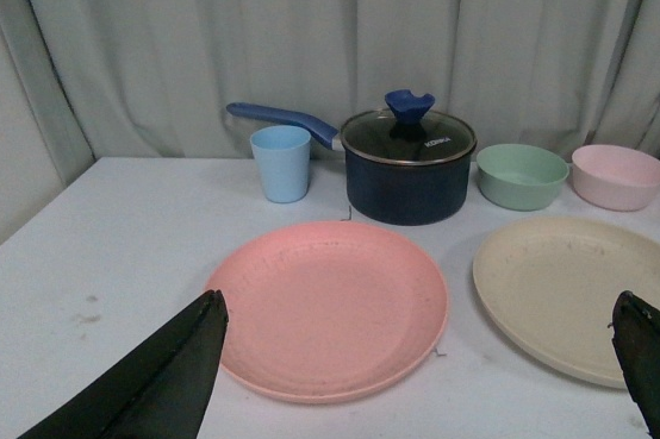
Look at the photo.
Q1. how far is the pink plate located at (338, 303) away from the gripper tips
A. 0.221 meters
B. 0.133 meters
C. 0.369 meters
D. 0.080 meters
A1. C

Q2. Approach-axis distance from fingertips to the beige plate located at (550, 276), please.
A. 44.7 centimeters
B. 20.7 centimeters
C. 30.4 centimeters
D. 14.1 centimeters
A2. C

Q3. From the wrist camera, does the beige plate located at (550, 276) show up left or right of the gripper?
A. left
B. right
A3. B

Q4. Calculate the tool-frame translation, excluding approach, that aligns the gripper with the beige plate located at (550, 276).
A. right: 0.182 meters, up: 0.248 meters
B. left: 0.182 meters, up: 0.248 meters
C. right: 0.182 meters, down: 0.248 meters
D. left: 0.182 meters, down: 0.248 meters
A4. C

